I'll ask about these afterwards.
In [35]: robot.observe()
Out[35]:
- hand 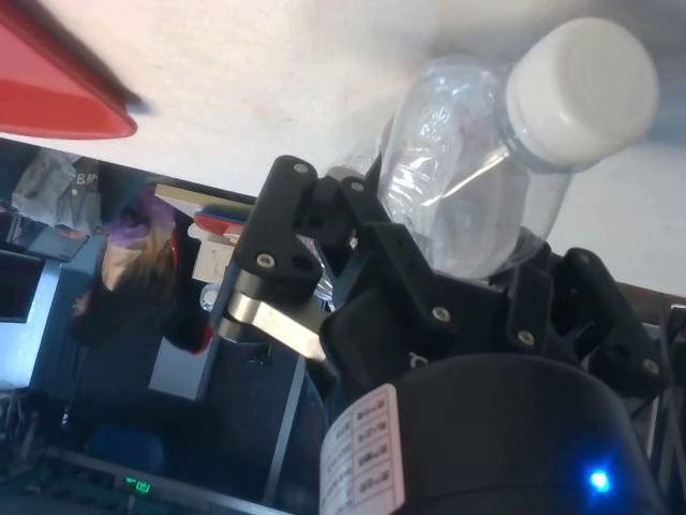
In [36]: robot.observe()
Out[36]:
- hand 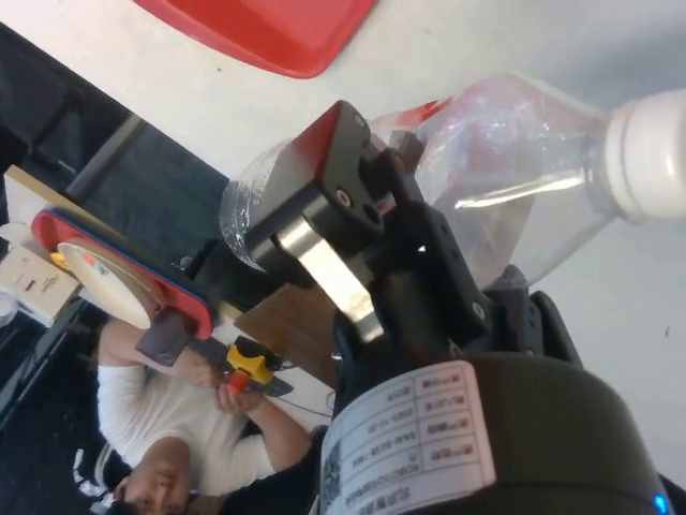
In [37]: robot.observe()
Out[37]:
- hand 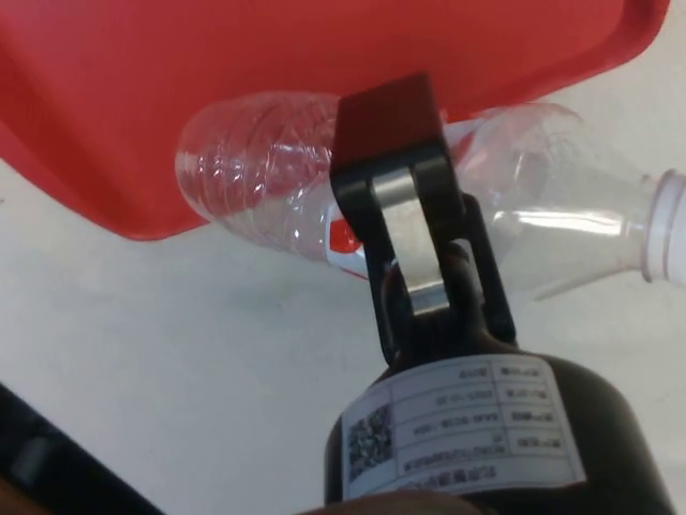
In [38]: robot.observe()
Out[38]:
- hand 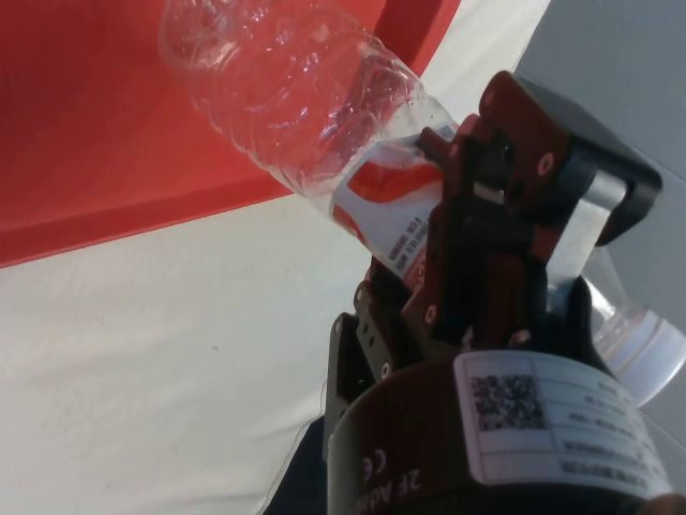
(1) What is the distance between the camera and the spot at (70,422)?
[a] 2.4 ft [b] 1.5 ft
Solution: [b] 1.5 ft
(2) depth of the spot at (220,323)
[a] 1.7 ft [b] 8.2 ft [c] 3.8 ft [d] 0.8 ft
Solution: [a] 1.7 ft
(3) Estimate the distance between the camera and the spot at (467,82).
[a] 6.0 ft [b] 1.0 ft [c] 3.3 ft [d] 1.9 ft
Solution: [d] 1.9 ft
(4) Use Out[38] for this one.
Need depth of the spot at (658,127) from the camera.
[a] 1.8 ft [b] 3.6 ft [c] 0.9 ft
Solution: [b] 3.6 ft
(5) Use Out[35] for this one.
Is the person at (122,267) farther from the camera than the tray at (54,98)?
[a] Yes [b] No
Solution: [a] Yes
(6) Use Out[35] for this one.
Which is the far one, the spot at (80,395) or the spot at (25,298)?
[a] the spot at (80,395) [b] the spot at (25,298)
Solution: [a] the spot at (80,395)
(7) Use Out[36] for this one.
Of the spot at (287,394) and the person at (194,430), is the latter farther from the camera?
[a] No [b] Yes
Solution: [b] Yes
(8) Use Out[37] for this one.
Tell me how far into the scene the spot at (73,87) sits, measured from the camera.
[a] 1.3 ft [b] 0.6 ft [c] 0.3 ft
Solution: [a] 1.3 ft
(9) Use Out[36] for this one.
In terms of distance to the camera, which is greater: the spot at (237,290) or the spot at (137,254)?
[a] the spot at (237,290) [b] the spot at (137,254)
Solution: [a] the spot at (237,290)
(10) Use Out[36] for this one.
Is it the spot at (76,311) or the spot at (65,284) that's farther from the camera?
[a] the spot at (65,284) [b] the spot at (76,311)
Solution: [b] the spot at (76,311)
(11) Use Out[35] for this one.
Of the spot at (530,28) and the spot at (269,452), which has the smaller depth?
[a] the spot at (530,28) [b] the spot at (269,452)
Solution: [a] the spot at (530,28)
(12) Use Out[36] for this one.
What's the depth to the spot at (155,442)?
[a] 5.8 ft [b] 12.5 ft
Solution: [a] 5.8 ft
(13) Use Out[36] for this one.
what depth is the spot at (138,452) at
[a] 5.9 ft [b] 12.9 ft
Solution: [a] 5.9 ft
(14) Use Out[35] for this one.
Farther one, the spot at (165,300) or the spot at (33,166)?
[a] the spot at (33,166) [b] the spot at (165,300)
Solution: [b] the spot at (165,300)
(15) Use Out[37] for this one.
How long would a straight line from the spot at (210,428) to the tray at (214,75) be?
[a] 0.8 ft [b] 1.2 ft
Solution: [b] 1.2 ft
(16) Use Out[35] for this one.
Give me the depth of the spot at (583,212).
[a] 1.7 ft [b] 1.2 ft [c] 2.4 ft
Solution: [b] 1.2 ft
